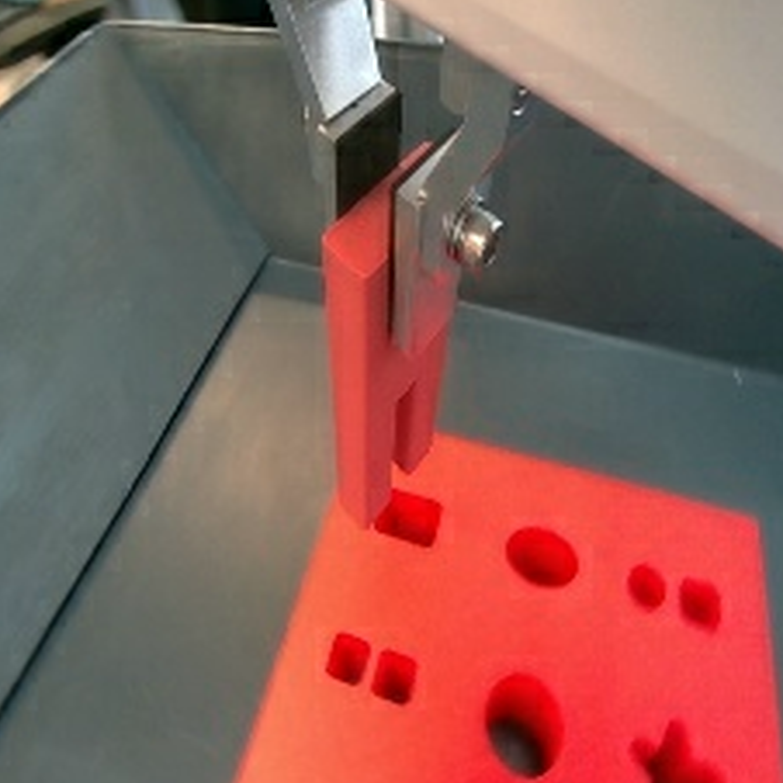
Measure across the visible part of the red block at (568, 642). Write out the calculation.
Actual span ≈ 23.6 cm
Edges: (285, 642), (767, 642)
Span in pixels = 767 - 285 = 482 px
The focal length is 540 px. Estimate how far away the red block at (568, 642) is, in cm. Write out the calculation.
Depth = focal length · actual span / span in pixels = 540 · 23.6 / 482 = 26.4 cm
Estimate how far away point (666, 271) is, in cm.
39.5
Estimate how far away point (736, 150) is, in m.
0.06
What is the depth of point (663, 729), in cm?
24.4
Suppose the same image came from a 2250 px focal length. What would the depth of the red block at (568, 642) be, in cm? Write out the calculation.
Depth = focal length · actual span / span in pixels = 2250 · 23.6 / 482 = 110.2 cm
